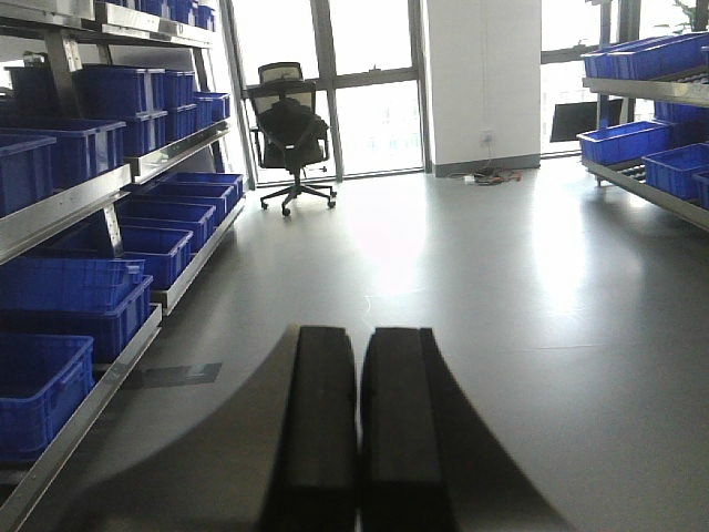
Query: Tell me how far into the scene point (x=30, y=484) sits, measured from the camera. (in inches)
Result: 47.8 in, roughly.
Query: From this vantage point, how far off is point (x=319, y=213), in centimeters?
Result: 409.9 cm or so.
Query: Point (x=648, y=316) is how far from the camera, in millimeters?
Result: Somewhere near 2074 mm.
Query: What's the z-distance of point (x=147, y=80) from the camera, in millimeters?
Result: Its depth is about 2170 mm.
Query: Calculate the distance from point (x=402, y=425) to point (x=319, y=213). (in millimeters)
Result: 4025 mm
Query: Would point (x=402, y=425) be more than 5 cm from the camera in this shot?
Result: Yes
